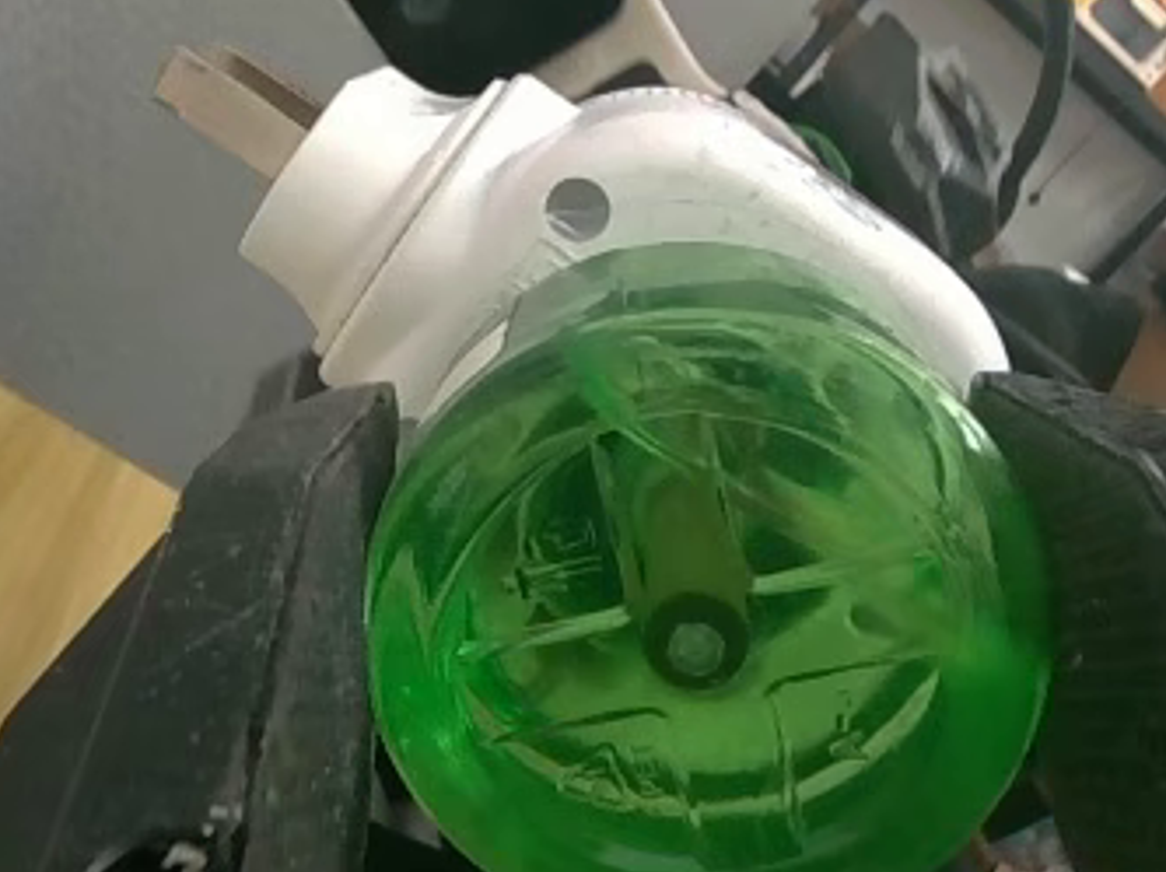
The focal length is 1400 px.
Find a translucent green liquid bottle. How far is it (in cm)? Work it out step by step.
Position in the image: (705, 572)
Edge pixels: (440, 411), (978, 826)
Span in pixels = sqrt((978 - 440)^2 + (826 - 411)^2) = 679 px
Actual span ≈ 4.4 cm
Distance = focal length * actual span / span in pixels = 1400 * 4.4 / 679 = 9.1 cm
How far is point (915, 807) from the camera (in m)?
0.090
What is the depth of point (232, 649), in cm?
6.6
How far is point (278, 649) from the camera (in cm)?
6.7
